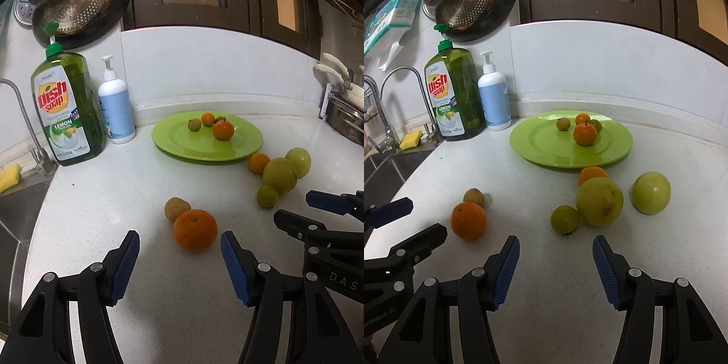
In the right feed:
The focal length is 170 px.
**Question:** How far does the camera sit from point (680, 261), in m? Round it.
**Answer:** 0.13 m

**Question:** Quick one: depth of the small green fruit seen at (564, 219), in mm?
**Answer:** 161 mm

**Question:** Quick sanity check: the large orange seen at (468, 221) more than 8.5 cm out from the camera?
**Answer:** Yes

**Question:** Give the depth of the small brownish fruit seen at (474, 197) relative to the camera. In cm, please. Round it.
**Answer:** 19 cm

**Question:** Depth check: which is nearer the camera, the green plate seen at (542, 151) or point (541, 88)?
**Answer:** The green plate seen at (542, 151)

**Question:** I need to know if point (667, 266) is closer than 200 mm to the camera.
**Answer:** Yes

